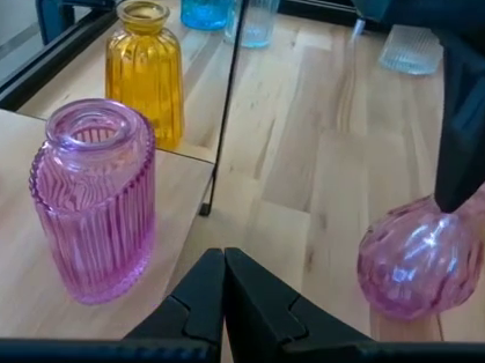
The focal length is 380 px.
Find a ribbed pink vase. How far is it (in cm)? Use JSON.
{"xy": [95, 204], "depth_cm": 13.5}
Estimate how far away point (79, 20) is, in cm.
44.9
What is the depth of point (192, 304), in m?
0.070
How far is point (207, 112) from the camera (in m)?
0.367
